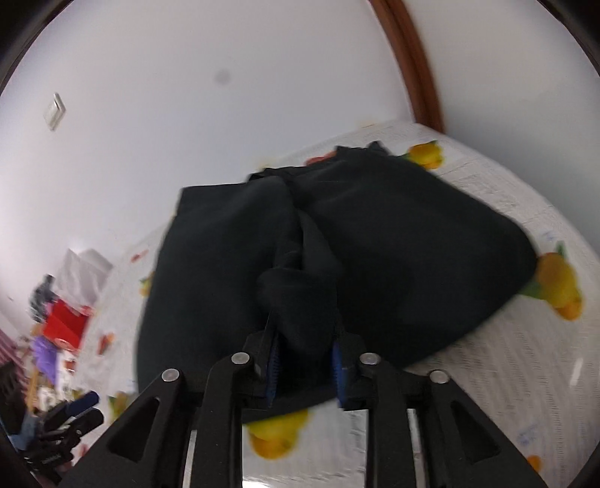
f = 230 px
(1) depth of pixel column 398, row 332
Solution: 13.1 cm
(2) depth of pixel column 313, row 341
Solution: 9.7 cm
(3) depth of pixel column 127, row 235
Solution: 53.5 cm
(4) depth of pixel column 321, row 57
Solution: 33.4 cm
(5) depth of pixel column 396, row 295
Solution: 14.3 cm
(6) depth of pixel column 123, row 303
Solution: 35.6 cm
